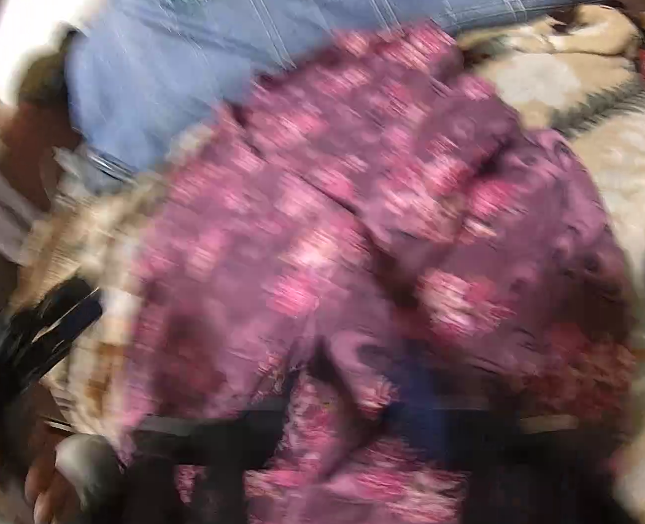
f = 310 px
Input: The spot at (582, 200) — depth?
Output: Approximately 10.5cm.
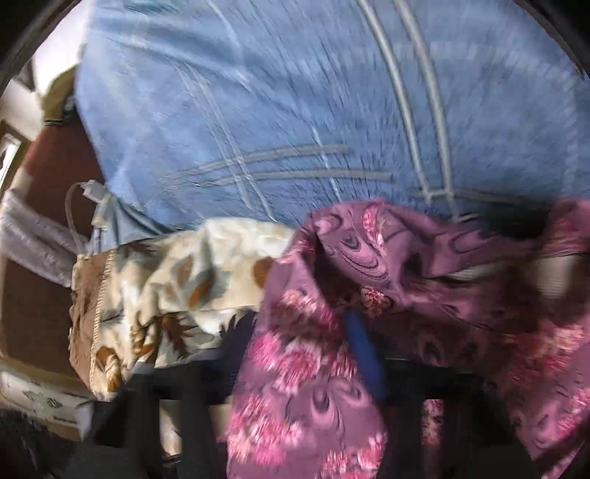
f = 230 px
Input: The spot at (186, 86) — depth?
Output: Approximately 11.3cm.
